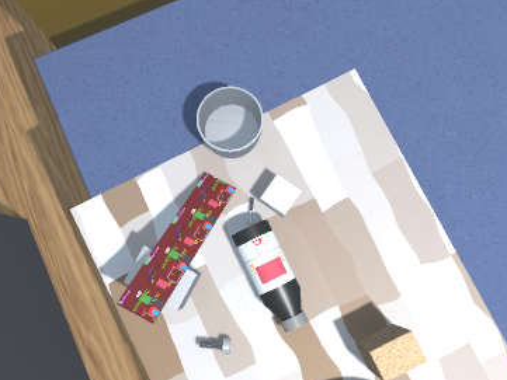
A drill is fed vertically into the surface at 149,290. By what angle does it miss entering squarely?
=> 29 deg.
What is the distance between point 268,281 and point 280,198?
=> 9.7 cm.
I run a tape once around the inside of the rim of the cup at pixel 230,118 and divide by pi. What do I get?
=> 7.3 cm.
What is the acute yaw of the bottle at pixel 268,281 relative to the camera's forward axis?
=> 28 deg.
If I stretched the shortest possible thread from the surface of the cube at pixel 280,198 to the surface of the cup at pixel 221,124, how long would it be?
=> 4.3 cm.
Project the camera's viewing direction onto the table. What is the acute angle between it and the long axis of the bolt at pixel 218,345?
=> 88 deg.
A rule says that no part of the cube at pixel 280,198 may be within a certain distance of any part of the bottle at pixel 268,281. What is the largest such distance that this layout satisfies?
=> 1.5 cm.
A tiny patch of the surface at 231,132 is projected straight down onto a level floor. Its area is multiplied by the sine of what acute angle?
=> 90 deg.
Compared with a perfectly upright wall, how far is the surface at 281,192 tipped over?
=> 90 deg.
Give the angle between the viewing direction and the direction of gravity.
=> 8 deg.
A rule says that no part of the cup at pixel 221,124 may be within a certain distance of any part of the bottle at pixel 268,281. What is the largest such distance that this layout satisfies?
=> 8.3 cm.
